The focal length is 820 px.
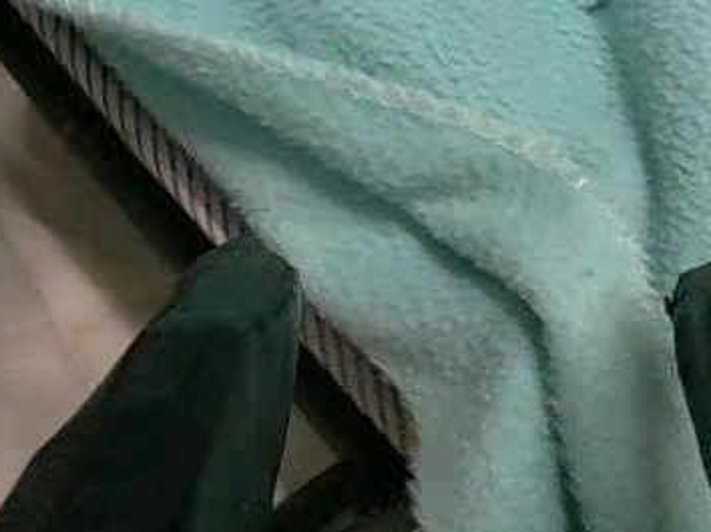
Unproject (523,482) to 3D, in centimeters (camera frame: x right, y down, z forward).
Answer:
(2.3, 2.9, 10.8)

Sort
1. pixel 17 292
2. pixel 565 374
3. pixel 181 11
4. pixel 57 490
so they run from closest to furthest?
1. pixel 57 490
2. pixel 565 374
3. pixel 181 11
4. pixel 17 292

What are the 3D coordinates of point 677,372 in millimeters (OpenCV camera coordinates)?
(38, 12, 93)

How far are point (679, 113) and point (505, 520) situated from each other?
0.062 metres

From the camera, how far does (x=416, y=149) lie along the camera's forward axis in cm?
11.3

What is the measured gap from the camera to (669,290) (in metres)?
0.113

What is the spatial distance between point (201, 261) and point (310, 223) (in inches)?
1.21

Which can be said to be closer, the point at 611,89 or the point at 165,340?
the point at 165,340

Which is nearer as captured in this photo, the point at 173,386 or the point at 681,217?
the point at 173,386

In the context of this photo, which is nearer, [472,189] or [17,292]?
[472,189]

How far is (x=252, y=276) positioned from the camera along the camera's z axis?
9.2 cm

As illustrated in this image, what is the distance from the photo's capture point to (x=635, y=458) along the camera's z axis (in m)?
0.102

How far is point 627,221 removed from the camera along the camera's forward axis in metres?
0.117

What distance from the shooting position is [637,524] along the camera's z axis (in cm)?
10.4

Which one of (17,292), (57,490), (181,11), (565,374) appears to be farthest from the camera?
(17,292)

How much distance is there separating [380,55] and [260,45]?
0.019 m

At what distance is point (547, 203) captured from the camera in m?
0.108

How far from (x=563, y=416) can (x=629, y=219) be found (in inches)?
1.24

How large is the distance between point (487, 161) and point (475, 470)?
0.042 metres

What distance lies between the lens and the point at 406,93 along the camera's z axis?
115 millimetres

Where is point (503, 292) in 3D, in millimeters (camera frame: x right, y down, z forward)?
(21, 4, 113)

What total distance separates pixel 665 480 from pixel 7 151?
1.921 ft

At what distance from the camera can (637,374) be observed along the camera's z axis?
0.103m
